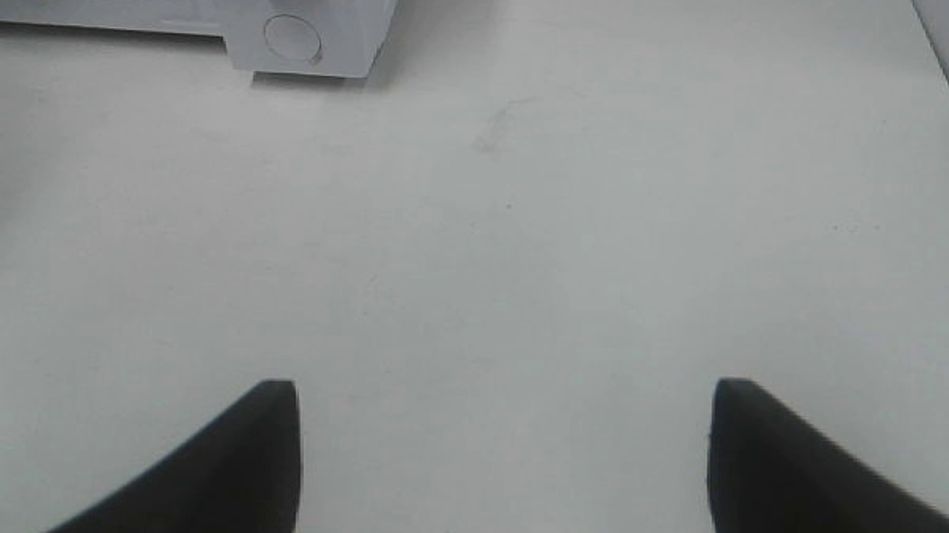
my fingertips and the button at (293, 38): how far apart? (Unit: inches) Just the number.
17
